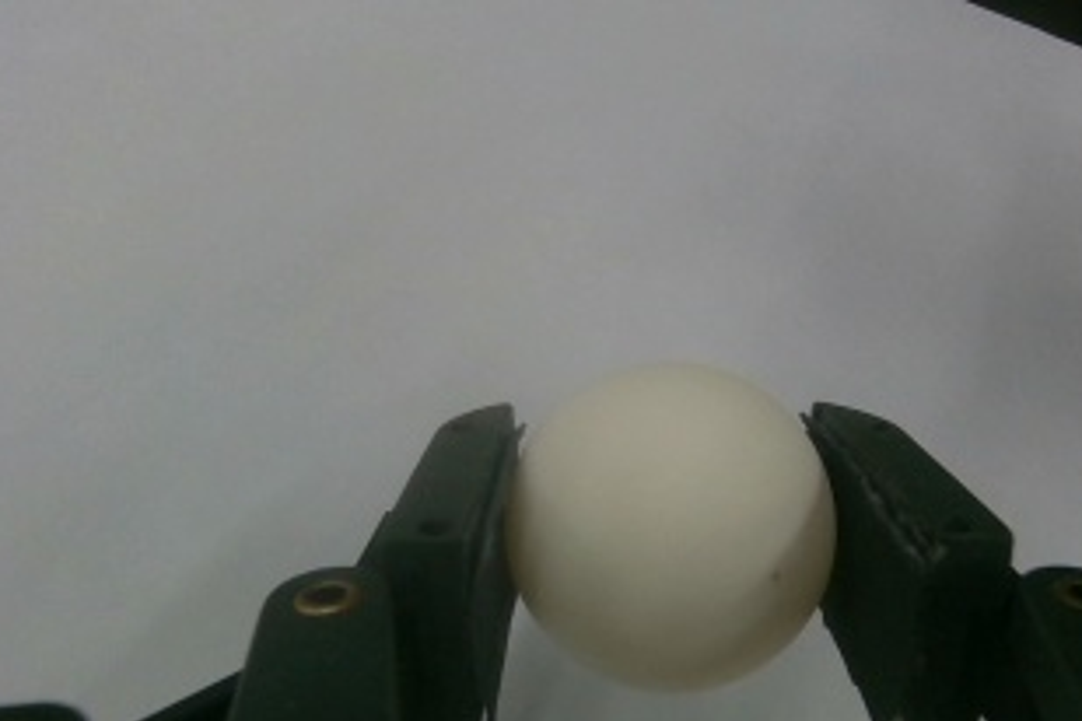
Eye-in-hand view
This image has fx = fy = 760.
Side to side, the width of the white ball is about 33 mm.
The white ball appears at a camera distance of 71 mm.
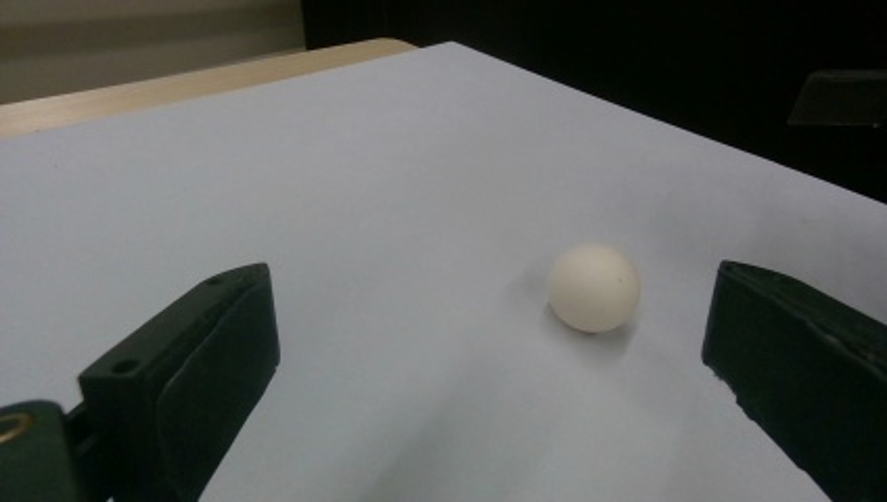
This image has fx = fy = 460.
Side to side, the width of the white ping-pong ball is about 37 mm.
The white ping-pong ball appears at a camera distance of 189 mm.
